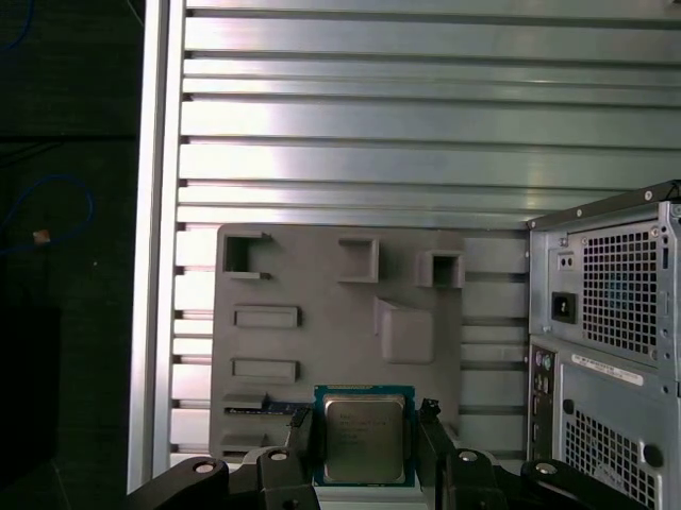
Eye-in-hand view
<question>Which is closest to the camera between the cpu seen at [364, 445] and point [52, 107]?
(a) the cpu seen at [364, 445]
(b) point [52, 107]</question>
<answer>(a) the cpu seen at [364, 445]</answer>
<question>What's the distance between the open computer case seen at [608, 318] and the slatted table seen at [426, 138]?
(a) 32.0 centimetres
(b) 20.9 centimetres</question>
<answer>(b) 20.9 centimetres</answer>
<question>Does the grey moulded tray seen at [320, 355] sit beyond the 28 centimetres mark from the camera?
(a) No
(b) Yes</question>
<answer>(b) Yes</answer>
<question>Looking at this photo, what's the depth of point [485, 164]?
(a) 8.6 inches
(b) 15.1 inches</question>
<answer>(b) 15.1 inches</answer>
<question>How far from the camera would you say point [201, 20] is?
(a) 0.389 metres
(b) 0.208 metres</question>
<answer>(a) 0.389 metres</answer>
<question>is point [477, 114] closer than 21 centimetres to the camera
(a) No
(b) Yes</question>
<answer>(a) No</answer>
